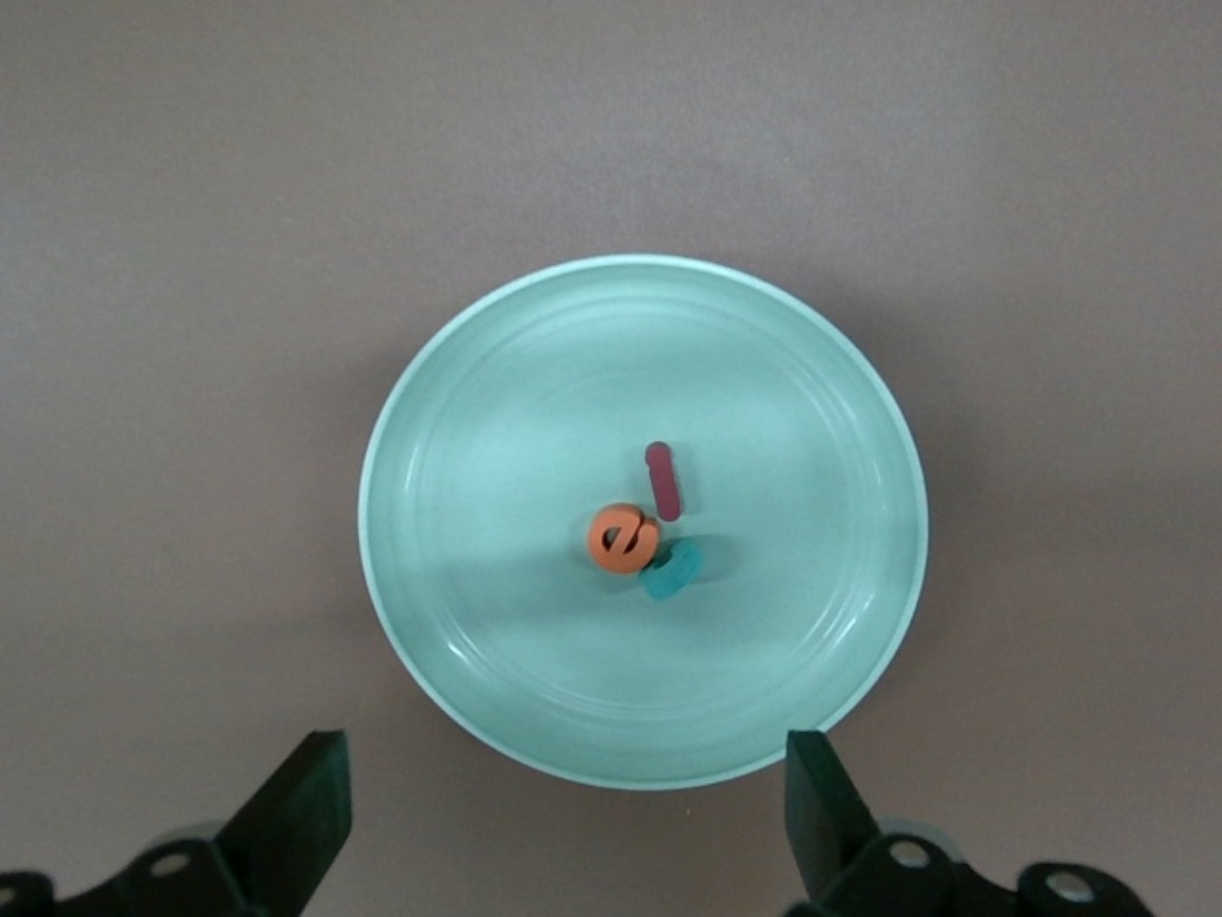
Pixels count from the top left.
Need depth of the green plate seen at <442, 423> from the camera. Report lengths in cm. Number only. 26.3
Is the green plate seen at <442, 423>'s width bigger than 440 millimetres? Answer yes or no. No.
